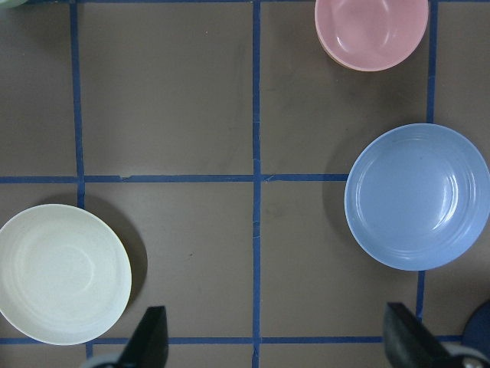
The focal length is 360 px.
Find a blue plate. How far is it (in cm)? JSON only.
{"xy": [417, 201], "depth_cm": 49.9}
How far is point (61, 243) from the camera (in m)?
0.503
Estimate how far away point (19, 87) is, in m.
0.486
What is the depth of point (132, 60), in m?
0.481
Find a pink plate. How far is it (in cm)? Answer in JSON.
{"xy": [366, 34], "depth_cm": 47.1}
